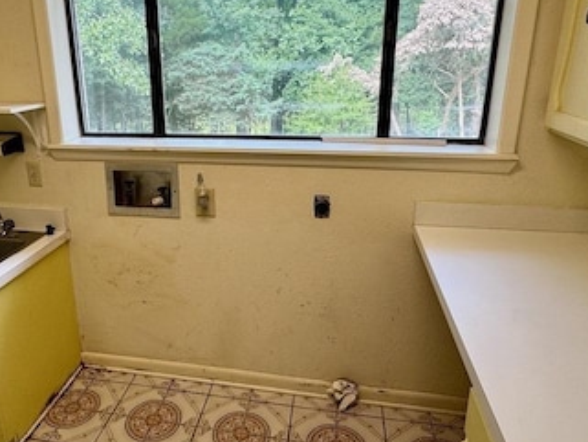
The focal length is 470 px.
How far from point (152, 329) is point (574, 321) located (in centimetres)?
162

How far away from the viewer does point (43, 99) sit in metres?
1.79

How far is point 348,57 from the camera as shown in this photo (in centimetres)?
180

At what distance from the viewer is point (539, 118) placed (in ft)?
5.54

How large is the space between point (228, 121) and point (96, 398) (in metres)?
1.36

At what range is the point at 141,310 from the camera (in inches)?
82.5

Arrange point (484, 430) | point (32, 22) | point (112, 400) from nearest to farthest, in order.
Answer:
point (484, 430), point (32, 22), point (112, 400)

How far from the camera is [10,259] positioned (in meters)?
1.67

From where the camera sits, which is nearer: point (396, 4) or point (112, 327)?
point (396, 4)

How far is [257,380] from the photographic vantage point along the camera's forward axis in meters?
2.15

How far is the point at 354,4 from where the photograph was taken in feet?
5.70

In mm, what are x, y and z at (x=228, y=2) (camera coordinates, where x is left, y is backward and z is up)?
(268, -1774, 861)

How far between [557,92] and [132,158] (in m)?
1.53

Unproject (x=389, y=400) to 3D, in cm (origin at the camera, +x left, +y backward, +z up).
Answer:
(-39, -211, -76)

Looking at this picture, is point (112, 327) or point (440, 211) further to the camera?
point (112, 327)

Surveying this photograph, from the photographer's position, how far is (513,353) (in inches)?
43.9

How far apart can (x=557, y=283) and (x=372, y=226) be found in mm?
627

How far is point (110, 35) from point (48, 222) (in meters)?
0.86

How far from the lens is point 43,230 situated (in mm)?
1969

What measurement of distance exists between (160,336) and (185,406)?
0.33 meters

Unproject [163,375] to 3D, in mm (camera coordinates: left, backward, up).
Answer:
(632, -2195, -730)

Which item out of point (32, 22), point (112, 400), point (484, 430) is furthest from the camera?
point (112, 400)

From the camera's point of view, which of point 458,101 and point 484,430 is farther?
point 458,101
